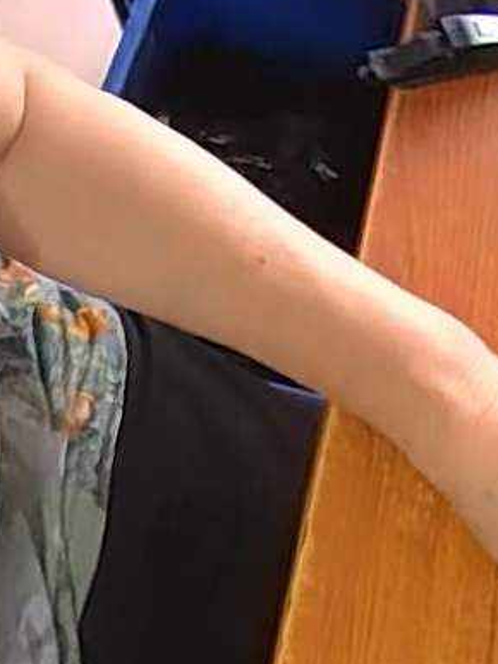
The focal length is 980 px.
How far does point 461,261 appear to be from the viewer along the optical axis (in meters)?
0.414

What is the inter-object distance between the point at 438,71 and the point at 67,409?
0.228m

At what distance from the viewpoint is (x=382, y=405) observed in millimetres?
345

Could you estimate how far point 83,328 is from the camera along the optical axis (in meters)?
0.469

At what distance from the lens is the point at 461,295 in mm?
411

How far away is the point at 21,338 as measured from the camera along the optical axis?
17.27 inches

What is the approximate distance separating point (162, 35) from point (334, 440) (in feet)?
1.987

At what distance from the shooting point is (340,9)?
0.847 metres

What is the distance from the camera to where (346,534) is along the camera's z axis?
1.204ft

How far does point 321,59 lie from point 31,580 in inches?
23.05

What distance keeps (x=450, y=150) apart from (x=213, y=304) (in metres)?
0.142

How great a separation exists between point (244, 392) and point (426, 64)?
0.584 feet

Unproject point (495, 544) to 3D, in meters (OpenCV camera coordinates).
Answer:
(0.082, 0.070, 0.330)

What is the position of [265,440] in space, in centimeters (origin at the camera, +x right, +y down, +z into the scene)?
(0.8, 5.0, 47.1)

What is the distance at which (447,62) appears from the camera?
0.438 m

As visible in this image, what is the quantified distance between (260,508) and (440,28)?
237 millimetres

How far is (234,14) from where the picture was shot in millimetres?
868

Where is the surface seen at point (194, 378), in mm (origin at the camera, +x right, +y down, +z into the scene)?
(-26, 22, 481)
